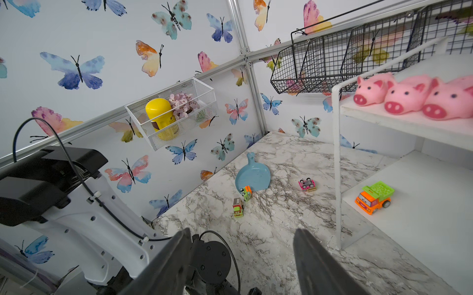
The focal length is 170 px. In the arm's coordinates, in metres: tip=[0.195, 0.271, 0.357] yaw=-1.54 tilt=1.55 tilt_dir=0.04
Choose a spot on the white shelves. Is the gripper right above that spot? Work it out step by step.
White shelves: at (409, 123)
Where the gripper would land: below the picture
Offset right in the picture ~ 0.168 m
Offset up in the picture ~ 0.092 m
Picture right, in the arm's axes = (cos(yaw), sin(yaw)) = (cos(-1.54), sin(-1.54)) = (0.031, -1.000)
Picture up, in the arm's axes = (-sin(yaw), cos(yaw)) = (1.000, 0.031)
Move = offset right * picture right + offset up * picture up = 0.168 * (0.031, -1.000) + 0.092 * (1.000, 0.031) = (0.097, -0.165) m
Goal = tip + move = (0.195, 0.271) + (0.097, -0.165) = (0.292, 0.106) m
Distance to move = sqrt(0.097**2 + (-0.165)**2) = 0.191 m
Lined up (within 0.02 m)? 0.191 >= 0.02, so no
